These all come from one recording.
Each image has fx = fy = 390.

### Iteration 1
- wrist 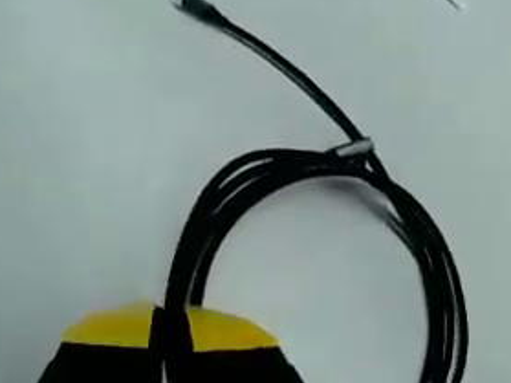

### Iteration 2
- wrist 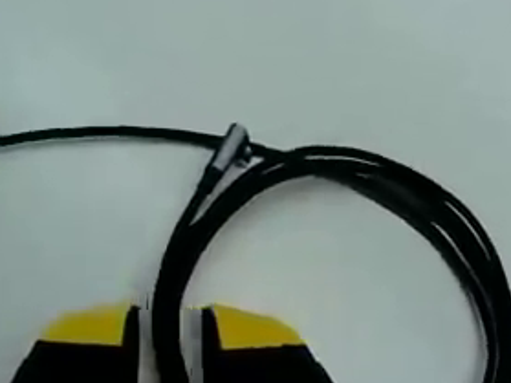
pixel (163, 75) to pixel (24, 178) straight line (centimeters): 9.3
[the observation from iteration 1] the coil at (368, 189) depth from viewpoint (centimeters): 20.5
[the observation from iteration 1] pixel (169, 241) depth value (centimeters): 15.5
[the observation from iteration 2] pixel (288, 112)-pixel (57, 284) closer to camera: pixel (57, 284)
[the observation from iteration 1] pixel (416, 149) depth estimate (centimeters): 23.5
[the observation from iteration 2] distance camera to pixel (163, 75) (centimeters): 19.9
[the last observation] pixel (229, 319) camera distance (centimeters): 11.3
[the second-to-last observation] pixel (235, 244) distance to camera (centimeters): 16.5
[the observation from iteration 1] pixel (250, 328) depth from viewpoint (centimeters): 10.7
